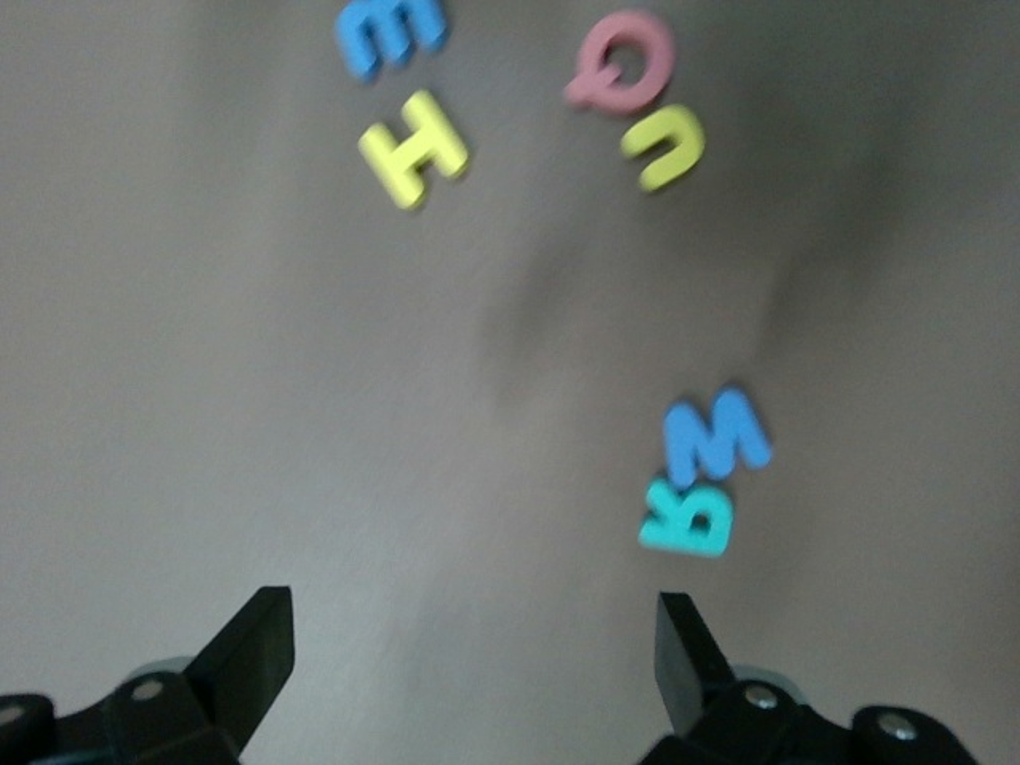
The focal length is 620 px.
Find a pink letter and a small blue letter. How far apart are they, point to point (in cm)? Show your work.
Pink letter: pixel (596, 86), depth ≈ 22.0 cm
Small blue letter: pixel (692, 442), depth ≈ 23.7 cm
Difference in the image plane ≈ 13.5 cm
Depth difference = 23.7 - 22.0 = 1.7 cm
Distance = √(difference in the image plane² + depth difference²) = √(13.5² + 1.7²) = 13.6 cm
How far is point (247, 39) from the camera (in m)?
0.23
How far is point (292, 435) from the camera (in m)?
0.26
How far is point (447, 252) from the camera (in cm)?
24.1
